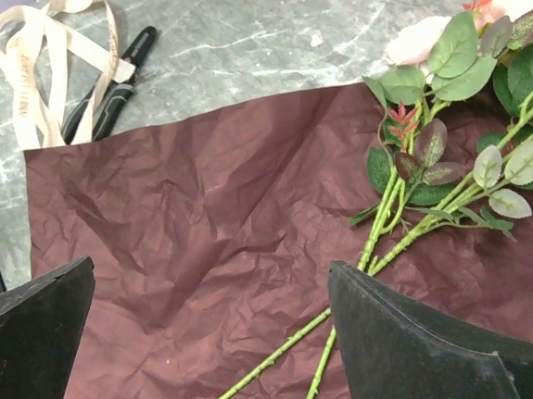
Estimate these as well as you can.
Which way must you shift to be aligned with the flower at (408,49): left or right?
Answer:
Right.
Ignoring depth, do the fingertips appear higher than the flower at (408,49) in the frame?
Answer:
No.
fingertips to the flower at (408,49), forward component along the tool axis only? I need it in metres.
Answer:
0.230 meters.
